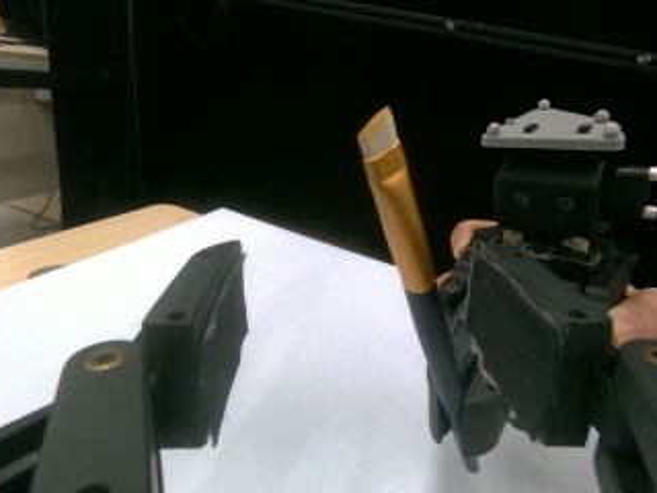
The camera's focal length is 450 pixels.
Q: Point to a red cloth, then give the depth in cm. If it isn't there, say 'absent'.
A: absent
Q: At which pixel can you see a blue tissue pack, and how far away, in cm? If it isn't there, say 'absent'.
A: absent
